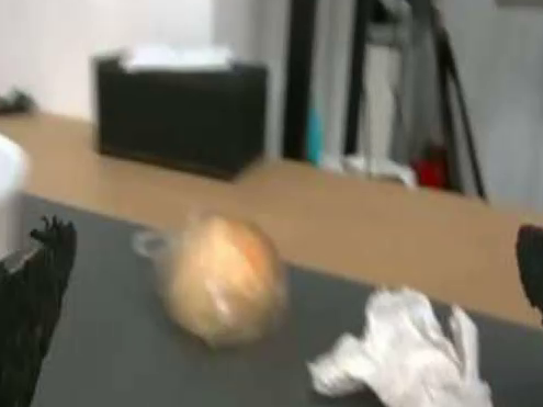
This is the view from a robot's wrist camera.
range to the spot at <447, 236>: 56.7 cm
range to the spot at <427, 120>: 273.8 cm
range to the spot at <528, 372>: 35.9 cm
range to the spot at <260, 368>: 34.5 cm
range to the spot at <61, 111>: 87.3 cm
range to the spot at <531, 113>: 269.4 cm
